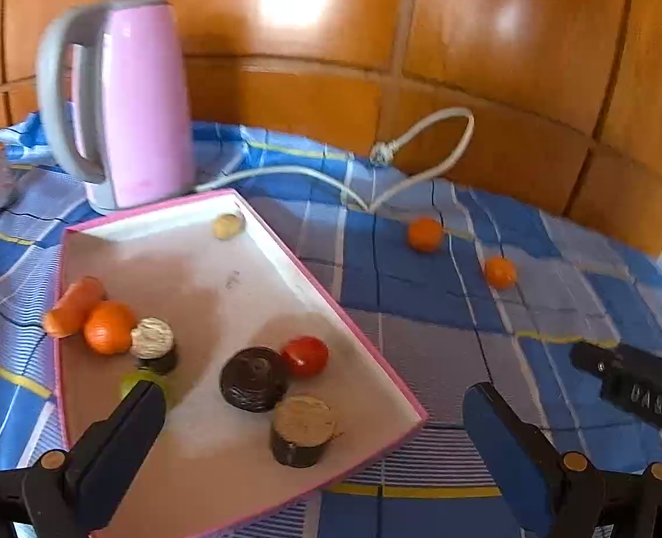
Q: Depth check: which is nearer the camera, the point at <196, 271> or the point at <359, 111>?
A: point at <196, 271>
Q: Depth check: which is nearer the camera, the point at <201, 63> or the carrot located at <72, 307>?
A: carrot located at <72, 307>
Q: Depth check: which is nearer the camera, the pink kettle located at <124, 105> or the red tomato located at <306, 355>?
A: red tomato
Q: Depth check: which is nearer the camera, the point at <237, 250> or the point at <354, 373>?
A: point at <354, 373>
